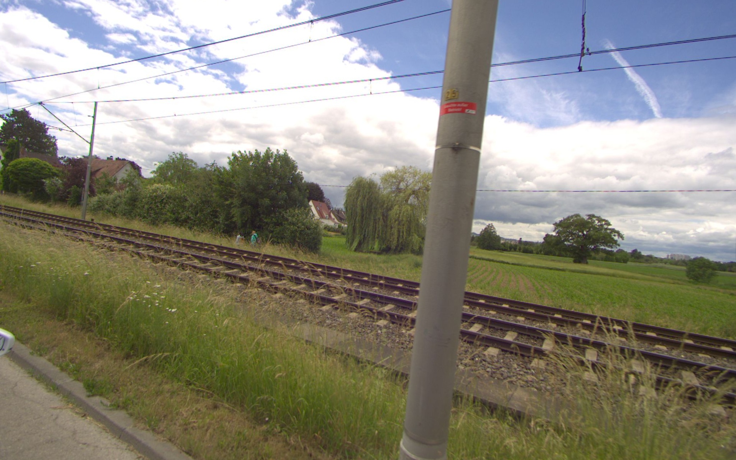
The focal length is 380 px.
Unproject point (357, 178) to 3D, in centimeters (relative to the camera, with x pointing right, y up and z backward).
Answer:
(-172, 871, -5487)

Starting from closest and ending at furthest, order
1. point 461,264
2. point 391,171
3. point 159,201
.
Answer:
point 461,264 < point 159,201 < point 391,171

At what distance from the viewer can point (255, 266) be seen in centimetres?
1221

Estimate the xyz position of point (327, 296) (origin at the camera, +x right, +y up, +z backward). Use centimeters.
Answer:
(-100, -130, -906)

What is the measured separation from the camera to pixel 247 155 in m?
31.5

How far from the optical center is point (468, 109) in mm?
1710

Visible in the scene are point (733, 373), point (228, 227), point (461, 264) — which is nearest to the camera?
point (461, 264)

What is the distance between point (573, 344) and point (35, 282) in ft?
27.8

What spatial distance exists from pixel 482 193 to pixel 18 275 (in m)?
6.84

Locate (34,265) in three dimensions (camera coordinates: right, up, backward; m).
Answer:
(-5.06, -0.37, -5.72)

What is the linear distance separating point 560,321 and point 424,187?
147 feet

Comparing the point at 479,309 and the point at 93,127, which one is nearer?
the point at 479,309

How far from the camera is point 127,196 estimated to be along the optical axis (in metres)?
38.7

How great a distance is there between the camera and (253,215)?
28.6m

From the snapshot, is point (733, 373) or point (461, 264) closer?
point (461, 264)

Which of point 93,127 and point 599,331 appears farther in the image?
point 93,127

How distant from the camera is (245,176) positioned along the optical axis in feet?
89.4

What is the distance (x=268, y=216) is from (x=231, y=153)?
24.4ft

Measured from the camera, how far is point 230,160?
103ft

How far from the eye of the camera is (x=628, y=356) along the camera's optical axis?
6.35m

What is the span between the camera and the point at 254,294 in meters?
8.03

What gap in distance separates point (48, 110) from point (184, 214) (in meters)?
11.1

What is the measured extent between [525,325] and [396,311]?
9.00 feet
